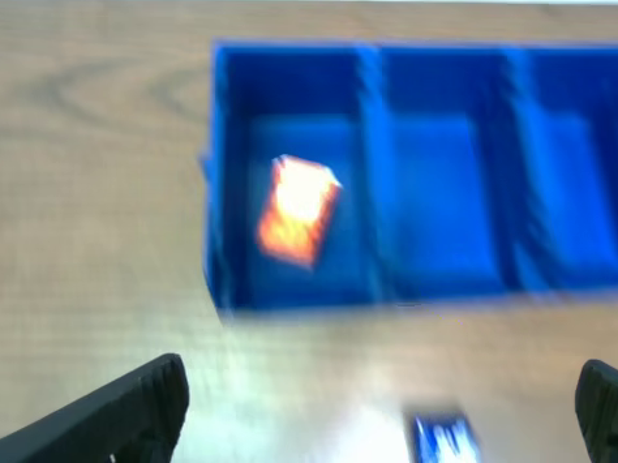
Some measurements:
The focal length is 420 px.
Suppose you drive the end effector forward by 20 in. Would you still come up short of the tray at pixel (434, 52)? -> nope
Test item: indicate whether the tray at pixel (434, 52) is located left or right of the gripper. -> right
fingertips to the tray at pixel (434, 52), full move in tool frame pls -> right 1.0 in, up 2.1 in and forward 9.5 in
